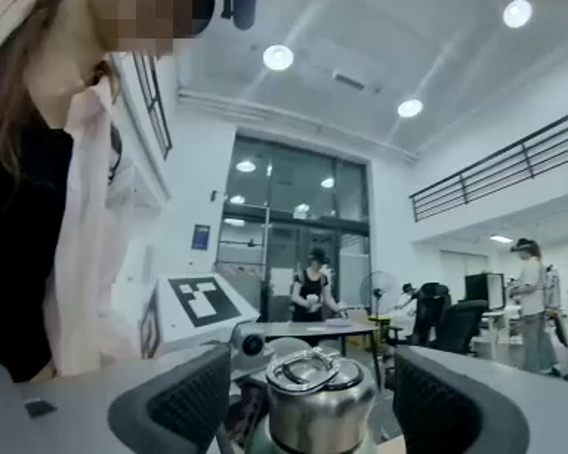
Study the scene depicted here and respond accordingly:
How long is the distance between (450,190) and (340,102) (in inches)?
130.97

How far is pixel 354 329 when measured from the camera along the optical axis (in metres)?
1.830

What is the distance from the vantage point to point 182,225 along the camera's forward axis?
433.7cm

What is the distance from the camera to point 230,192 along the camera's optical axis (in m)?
4.874

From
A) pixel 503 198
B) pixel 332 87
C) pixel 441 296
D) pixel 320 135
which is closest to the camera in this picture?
pixel 441 296

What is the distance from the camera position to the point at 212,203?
4.556 meters

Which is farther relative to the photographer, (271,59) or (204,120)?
(204,120)

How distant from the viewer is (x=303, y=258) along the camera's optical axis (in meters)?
4.691

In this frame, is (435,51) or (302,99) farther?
(302,99)

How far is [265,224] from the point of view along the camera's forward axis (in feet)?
15.440

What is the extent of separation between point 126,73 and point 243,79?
273.2cm

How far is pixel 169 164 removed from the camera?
4.542m

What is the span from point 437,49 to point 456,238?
14.103ft

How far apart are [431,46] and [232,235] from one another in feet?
18.037

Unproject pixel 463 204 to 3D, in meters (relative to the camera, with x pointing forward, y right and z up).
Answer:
(3.898, 3.842, 0.520)

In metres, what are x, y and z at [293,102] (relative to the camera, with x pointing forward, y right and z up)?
(4.911, 0.181, 2.942)

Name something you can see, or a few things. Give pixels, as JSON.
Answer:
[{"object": "lid", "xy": [312, 402]}]

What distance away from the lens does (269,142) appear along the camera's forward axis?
17.786ft
